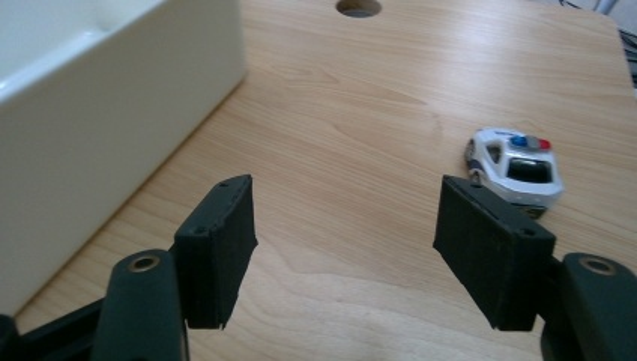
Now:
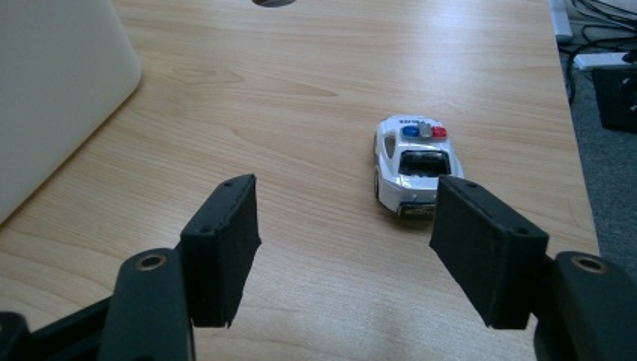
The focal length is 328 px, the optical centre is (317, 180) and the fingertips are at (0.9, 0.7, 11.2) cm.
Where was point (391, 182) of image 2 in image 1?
[498, 184]
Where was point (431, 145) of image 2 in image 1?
[536, 155]
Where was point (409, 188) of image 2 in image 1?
[515, 191]
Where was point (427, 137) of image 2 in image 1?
[534, 148]
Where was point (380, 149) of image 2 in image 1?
[482, 155]
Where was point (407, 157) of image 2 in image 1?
[514, 163]
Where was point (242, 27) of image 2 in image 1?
[331, 34]
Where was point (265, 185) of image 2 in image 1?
[369, 177]
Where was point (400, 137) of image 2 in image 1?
[507, 146]
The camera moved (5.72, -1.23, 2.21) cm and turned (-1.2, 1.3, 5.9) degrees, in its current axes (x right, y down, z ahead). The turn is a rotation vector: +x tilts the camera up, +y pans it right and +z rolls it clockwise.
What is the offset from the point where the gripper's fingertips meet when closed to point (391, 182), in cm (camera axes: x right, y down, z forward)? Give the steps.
Same point in image 1: (498, 184)
Lens distortion: small
Corrected for the turn = (498, 184) rotated by (1.2, -1.3, -5.9) degrees = (488, 159)
Parallax in x = 488 - 391 = 97 px
Pixels from centre = 488 - 317 = 171 px
Depth = (focal length * move right - pixels from centre * move ahead) / parallax = (328 * 5.72 - 171 * 2.21) / 97 = (1876.16 - 377.91) / 97 = 1498.25 / 97 = 15.4 cm
Right of the camera = (x - centre x) * depth / focal length = (391 - 317) * 15.4 / 328 = 3.5 cm
Down from the camera = (y - centre y) * depth / focal length = (182 - 180) * 15.4 / 328 = 0.1 cm
From the fingertips = (right, down, depth) - fingertips = (3.5, 0.1, 15.4) - (0.9, 0.7, 11.2) = (2.6, -0.6, 4.2) cm
Between the fingers? no
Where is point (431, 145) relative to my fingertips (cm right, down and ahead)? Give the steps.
Same point in image 1: (536, 155)
Lens distortion: small
Corrected for the turn = (536, 155) rotated by (1.2, -1.3, -5.9) degrees = (522, 127)
Parallax in x = 522 - 431 = 91 px
Pixels from centre = 522 - 317 = 205 px
Depth = (focal length * move right - pixels from centre * move ahead) / parallax = (328 * 5.72 - 205 * 2.21) / 91 = (1876.16 - 453.05) / 91 = 1423.11 / 91 = 15.6 cm
Right of the camera = (x - centre x) * depth / focal length = (431 - 317) * 15.6 / 328 = 5.4 cm
Down from the camera = (y - centre y) * depth / focal length = (145 - 180) * 15.6 / 328 = -1.7 cm
From the fingertips = (right, down, depth) - fingertips = (5.4, -1.7, 15.6) - (0.9, 0.7, 11.2) = (4.5, -2.4, 4.4) cm
Between the fingers? no
